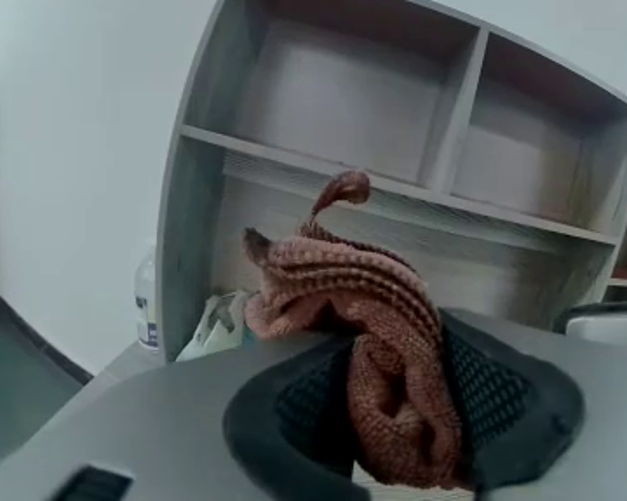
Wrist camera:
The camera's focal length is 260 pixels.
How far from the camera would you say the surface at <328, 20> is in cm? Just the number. 29.4
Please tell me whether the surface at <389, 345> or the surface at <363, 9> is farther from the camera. surface at <363, 9>
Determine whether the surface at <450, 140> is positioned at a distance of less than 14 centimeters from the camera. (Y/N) N
